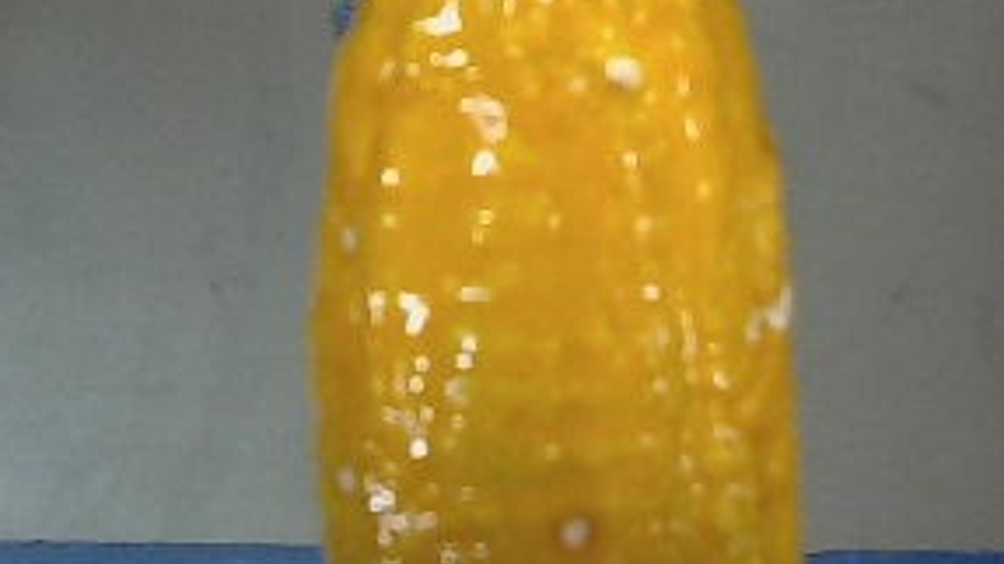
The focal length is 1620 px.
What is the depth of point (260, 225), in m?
0.380
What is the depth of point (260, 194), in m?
0.379
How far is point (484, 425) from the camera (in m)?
0.126
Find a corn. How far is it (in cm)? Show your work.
Location: (554, 296)
Endpoints: (318, 388), (789, 365)
Size in the image = sqrt((789 - 318)^2 + (388 - 365)^2) = 472 px
True size ≈ 3.9 cm
Distance from the camera = focal length * true size / size in the image = 1620 * 3.9 / 472 = 13.4 cm
